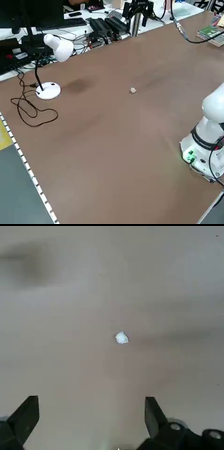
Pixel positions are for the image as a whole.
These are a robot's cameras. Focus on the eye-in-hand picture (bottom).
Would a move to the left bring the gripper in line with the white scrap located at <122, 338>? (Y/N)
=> N
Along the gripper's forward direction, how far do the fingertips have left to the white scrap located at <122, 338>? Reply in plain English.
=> About 14.5 inches.
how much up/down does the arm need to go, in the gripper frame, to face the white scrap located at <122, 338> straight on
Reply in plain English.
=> About 0.4 inches up.
